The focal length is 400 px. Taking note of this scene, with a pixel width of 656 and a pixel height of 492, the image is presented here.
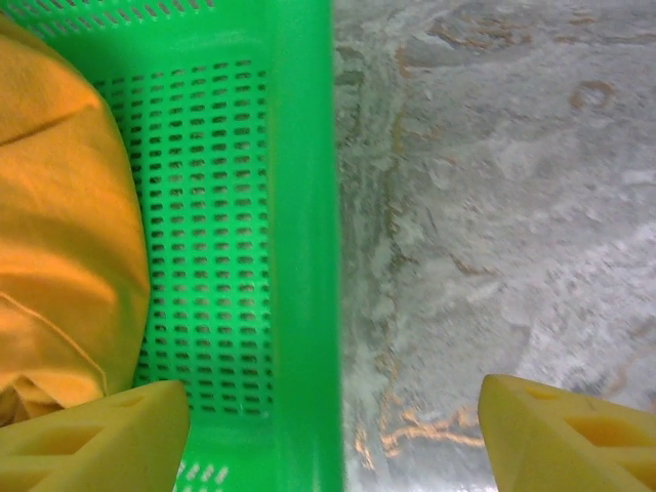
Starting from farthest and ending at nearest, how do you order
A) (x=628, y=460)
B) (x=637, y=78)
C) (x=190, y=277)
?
(x=190, y=277) > (x=637, y=78) > (x=628, y=460)

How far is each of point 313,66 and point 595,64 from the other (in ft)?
0.431

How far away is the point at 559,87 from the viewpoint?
0.157 metres

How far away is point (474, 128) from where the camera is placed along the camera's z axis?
16.5 centimetres

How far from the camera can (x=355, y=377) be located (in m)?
0.180

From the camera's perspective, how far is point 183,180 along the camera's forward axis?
0.193 metres

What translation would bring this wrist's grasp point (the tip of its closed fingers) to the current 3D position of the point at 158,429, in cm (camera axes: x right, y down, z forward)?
(-3.5, 0.2, -1.3)

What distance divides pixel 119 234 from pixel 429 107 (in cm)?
15.2

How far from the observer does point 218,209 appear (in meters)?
0.189

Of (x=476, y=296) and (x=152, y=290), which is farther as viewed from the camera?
(x=152, y=290)

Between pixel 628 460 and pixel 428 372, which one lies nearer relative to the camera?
pixel 628 460

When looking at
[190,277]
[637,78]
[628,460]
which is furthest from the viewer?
[190,277]

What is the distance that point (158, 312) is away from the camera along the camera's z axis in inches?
7.87

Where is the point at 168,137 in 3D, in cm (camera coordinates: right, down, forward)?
(-7.9, -5.3, 19.5)

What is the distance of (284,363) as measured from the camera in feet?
0.296

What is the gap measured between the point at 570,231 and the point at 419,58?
0.309 feet

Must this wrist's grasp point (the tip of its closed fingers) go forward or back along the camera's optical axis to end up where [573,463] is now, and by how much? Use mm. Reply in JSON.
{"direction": "back", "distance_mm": 33}

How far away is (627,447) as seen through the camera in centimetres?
6.1

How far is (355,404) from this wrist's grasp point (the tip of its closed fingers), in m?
0.095

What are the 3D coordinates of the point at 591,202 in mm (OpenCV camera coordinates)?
(102, -17, 155)

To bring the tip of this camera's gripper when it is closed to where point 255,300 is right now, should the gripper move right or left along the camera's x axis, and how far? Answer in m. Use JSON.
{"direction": "left", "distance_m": 0.035}

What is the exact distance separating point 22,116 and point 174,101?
0.063 meters

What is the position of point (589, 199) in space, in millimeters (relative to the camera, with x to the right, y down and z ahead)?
(102, -18, 155)

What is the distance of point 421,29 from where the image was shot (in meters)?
0.170

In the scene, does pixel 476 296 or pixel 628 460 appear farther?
pixel 476 296

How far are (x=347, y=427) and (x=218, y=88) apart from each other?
16.9cm
